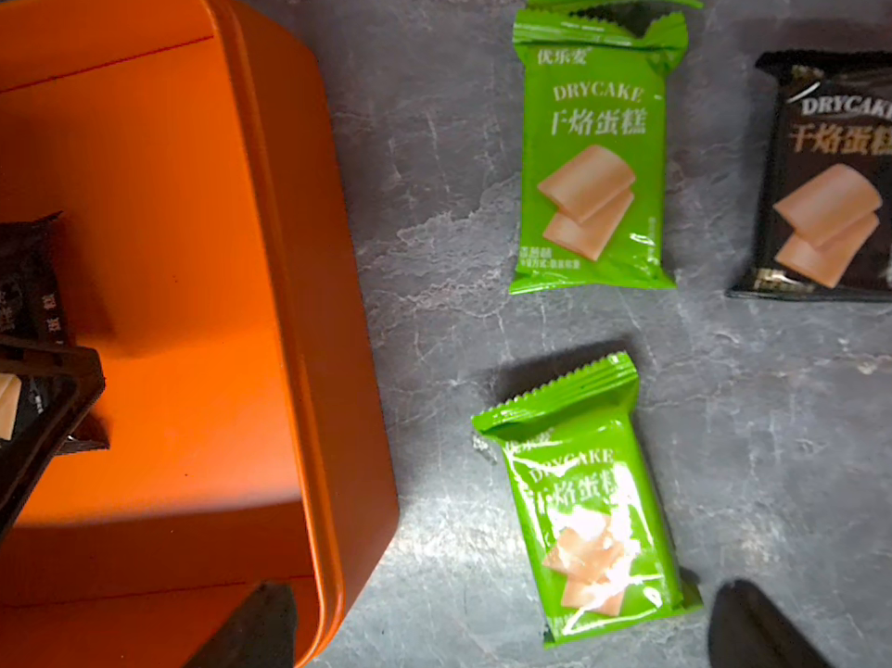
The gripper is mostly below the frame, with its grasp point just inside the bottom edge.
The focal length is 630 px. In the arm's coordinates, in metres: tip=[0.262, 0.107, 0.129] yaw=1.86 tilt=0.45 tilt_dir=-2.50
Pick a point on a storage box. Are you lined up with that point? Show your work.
Storage box: pixel (358, 400)
Going straight down, the gripper lands at: (552, 423)
Error right in the picture ≈ -0.062 m
Error up in the picture ≈ 0.006 m
Picture right, in the arm's axes = (cos(yaw), sin(yaw)) = (cos(1.86), sin(1.86)) = (-0.285, 0.958)
Picture up, in the arm's axes = (-sin(yaw), cos(yaw)) = (-0.958, -0.285)
Move = error right × picture right + error up × picture up = -0.062 × (-0.285, 0.958) + 0.006 × (-0.958, -0.285) = (0.012, -0.061) m
Goal = tip + move = (0.262, 0.107) + (0.012, -0.061) = (0.274, 0.046) m
Distance to move = √(0.012² + (-0.061)²) = 0.062 m
Lined up (within 0.02 m)? 0.062 ≥ 0.02, so no
